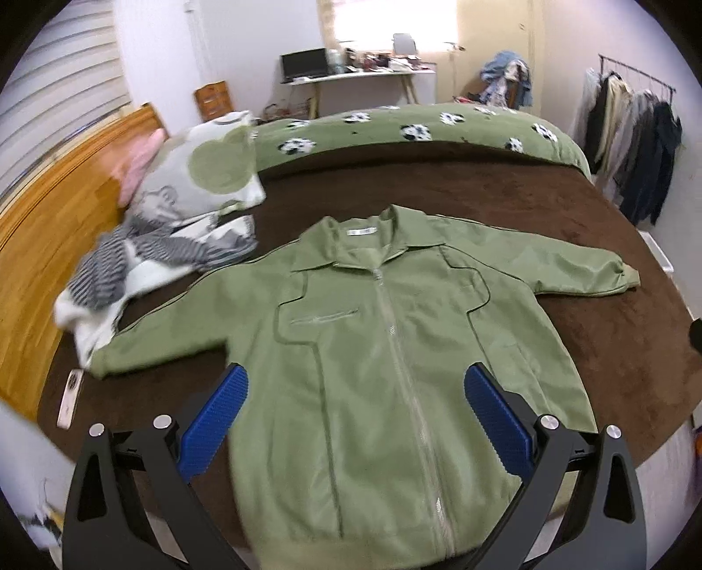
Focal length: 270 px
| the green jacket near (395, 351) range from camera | 392mm |
